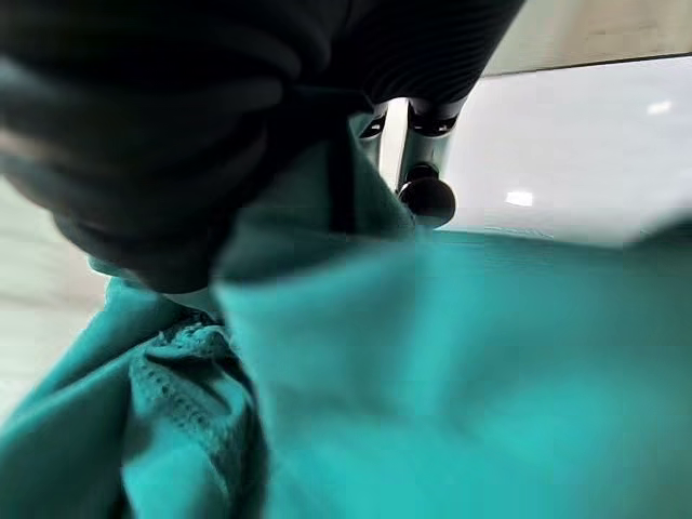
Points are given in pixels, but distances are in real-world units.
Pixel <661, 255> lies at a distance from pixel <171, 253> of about 0.109 m.
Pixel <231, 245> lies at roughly 0.087 m from the camera.
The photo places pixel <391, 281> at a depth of 0.081 m.
